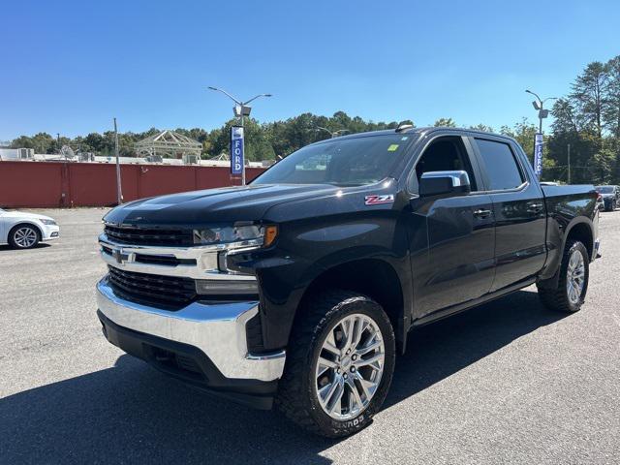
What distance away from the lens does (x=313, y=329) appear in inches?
107

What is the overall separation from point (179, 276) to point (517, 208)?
3.19 m

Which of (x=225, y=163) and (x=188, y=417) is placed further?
(x=225, y=163)

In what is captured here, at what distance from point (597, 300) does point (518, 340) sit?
2.28m

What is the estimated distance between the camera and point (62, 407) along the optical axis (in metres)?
3.37

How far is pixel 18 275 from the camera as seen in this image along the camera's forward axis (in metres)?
8.18

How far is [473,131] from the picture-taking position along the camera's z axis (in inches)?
175

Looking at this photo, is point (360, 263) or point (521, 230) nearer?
point (360, 263)

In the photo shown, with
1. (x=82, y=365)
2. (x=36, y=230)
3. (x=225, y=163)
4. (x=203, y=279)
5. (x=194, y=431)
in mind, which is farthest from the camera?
(x=225, y=163)

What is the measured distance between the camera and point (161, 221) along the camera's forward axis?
108 inches

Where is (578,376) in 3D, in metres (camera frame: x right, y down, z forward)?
(2.12, 1.13, 3.84)

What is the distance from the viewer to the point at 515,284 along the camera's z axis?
4.59 metres

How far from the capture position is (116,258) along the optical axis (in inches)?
122

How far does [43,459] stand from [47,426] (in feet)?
1.34

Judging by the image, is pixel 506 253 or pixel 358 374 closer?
pixel 358 374

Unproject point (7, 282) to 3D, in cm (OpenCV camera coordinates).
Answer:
(-473, 78, 762)

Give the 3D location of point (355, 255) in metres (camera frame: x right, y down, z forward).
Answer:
(0.27, 0.14, 2.94)

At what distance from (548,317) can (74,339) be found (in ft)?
16.7

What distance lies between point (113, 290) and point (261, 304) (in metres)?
1.26

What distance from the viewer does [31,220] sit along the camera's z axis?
11922mm

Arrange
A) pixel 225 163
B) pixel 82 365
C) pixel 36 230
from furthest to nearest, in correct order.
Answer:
pixel 225 163 > pixel 36 230 > pixel 82 365

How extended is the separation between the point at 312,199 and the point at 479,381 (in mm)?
2073

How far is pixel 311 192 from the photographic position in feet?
9.99
